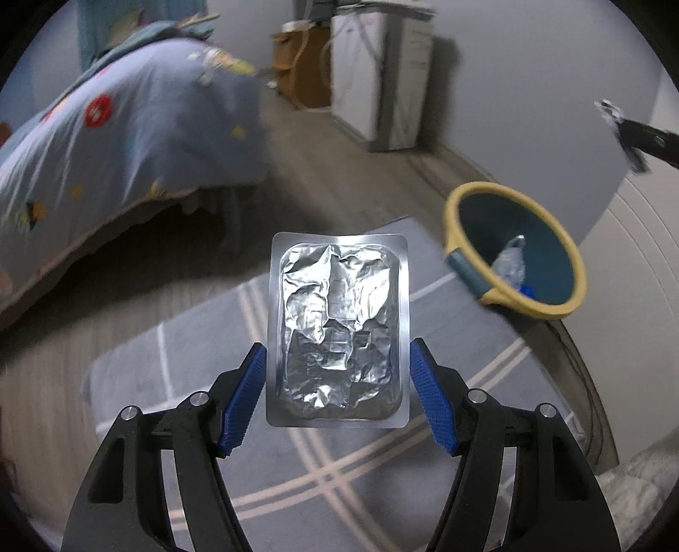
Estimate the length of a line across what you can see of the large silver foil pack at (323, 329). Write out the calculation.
Actual size ≈ 6.7 cm
Edge pixels: (268, 329), (408, 330)
Size in the image = √((408 - 268)² + (330 - 329)²) = 140 px
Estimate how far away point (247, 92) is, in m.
0.391
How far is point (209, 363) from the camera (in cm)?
24.2
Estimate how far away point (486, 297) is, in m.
0.266
